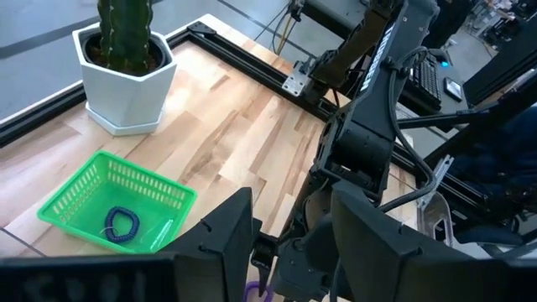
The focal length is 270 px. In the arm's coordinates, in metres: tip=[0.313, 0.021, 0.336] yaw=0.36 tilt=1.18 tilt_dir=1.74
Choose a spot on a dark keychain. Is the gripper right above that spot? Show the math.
Dark keychain: pixel (123, 226)
Where the gripper would land: below the picture
Gap right in the picture ≈ -0.097 m
Gap up in the picture ≈ 0.137 m
Picture right, in the arm's axes = (cos(yaw), sin(yaw)) = (cos(0.36), sin(0.36)) = (0.936, 0.352)
Picture up, in the arm's axes = (-sin(yaw), cos(yaw)) = (-0.352, 0.936)
Move = gap right * picture right + gap up * picture up = -0.097 * (0.936, 0.352) + 0.137 * (-0.352, 0.936) = (-0.139, 0.094) m
Target = tip + move = (0.313, 0.021) + (-0.139, 0.094) = (0.174, 0.115) m
Distance to move = sqrt((-0.139)^2 + 0.094^2) = 0.168 m
Lined up (within 0.02 m)? 0.168 >= 0.02, so no
